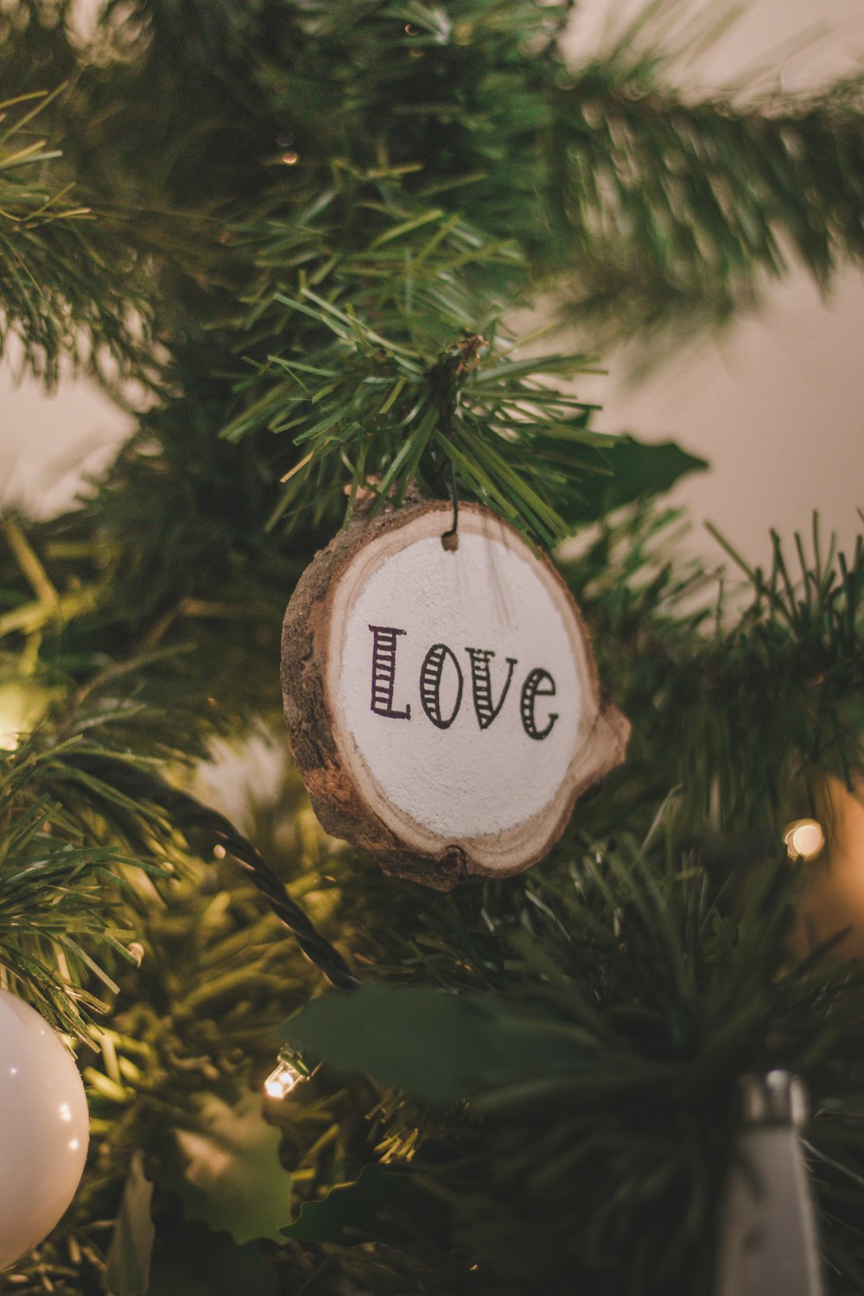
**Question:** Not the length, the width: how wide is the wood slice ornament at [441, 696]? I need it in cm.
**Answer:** 6 cm

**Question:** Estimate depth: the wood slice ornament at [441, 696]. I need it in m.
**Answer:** 0.22 m

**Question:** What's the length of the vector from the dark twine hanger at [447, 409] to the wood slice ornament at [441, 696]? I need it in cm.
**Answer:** 6 cm

